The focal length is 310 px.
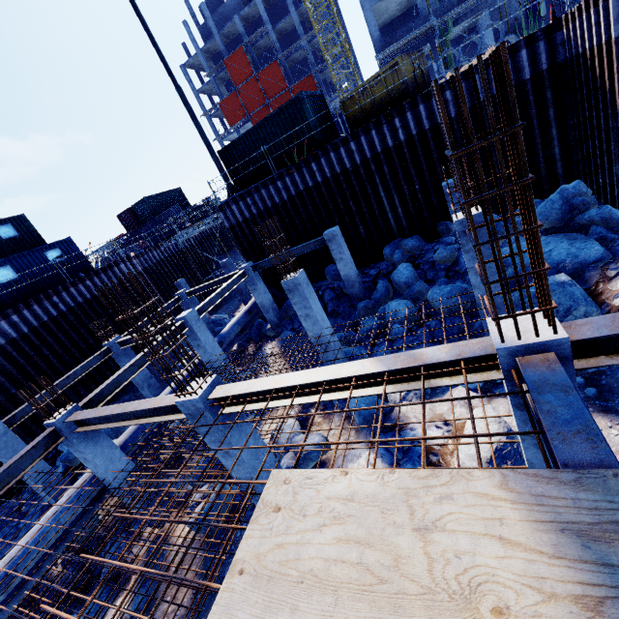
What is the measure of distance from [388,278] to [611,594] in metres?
13.5

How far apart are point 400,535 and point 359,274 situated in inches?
538

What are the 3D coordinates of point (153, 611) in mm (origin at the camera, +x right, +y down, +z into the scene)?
(-1353, 2619, 2682)

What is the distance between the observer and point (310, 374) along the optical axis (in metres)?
4.54

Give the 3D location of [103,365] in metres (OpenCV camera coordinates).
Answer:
(-11.91, 3.21, 17.84)

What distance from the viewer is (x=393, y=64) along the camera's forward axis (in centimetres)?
1280

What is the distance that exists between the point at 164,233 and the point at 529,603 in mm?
37789

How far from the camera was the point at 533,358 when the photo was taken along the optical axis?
3.04 m

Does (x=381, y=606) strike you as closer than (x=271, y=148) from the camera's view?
Yes

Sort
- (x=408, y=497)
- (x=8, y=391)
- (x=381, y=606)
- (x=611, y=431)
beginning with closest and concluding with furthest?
(x=381, y=606), (x=408, y=497), (x=611, y=431), (x=8, y=391)

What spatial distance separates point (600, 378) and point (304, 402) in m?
6.52

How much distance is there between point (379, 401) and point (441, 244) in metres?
8.08

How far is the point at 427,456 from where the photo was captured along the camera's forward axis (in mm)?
6340

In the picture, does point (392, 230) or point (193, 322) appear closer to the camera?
point (193, 322)

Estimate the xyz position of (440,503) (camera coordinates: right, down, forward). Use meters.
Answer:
(0.95, 1.40, 2.24)

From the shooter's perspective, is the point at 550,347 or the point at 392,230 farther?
the point at 392,230

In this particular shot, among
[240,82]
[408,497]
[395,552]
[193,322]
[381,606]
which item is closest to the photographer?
[381,606]

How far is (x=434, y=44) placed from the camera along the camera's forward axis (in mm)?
22953

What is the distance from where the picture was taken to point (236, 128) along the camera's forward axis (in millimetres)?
52781

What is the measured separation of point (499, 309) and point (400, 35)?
84.5 feet

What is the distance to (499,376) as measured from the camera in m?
3.48

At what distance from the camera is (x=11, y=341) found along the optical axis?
48.0ft

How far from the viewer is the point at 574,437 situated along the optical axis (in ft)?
7.43
